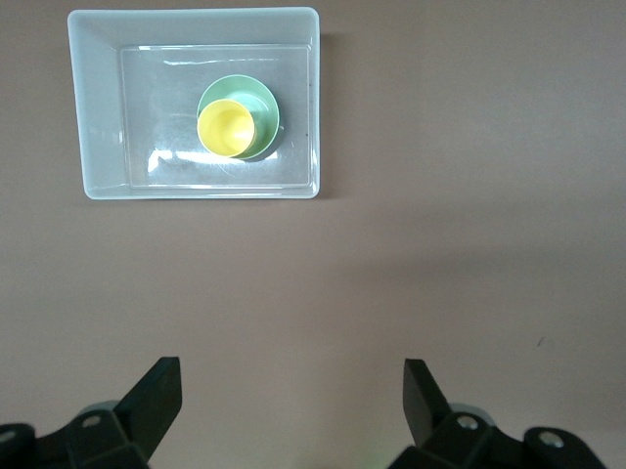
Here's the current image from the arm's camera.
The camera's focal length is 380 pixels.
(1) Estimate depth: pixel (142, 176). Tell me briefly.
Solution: 60.5 cm from the camera.
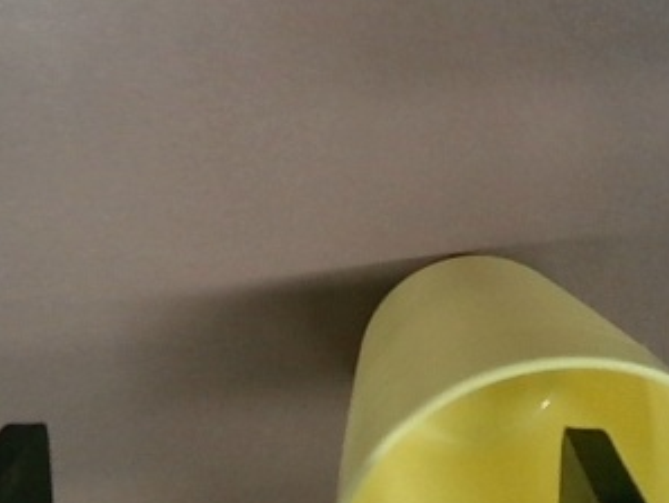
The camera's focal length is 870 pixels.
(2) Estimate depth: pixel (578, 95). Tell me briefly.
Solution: 20.9 cm from the camera.
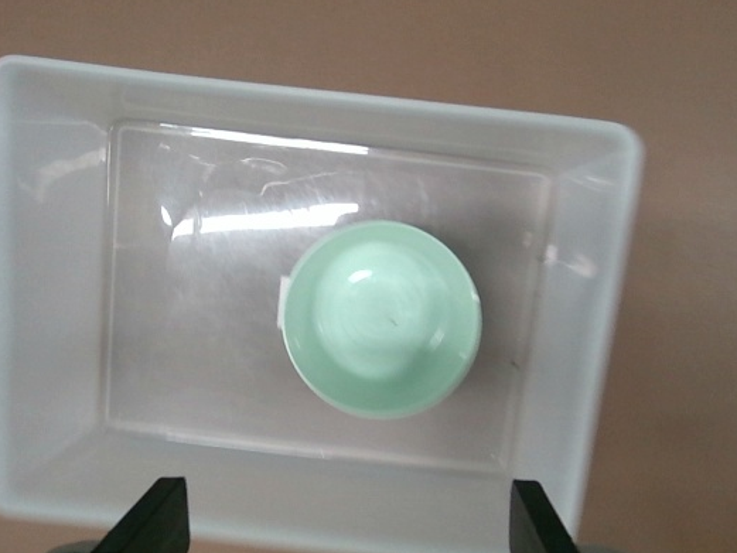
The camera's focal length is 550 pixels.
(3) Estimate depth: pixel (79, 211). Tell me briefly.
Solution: 34.6 cm from the camera.
